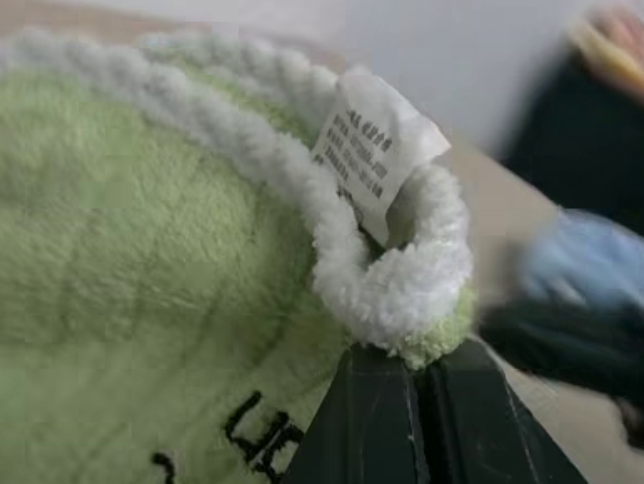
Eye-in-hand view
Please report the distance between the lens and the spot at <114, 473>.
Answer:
about 10.6 cm
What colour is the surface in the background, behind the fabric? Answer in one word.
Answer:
Beige
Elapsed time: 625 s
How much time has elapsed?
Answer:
The elapsed time is 625 s.
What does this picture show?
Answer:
A dark gripper is holding the corner of a fuzzy green cloth with a white looped edge, a printed tag and dark stitching, with blurry objects in the background.
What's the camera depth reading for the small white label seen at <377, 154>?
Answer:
about 10.2 cm
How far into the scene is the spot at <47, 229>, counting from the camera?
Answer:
about 11.7 cm
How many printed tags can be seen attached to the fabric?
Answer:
There is one printed tag.
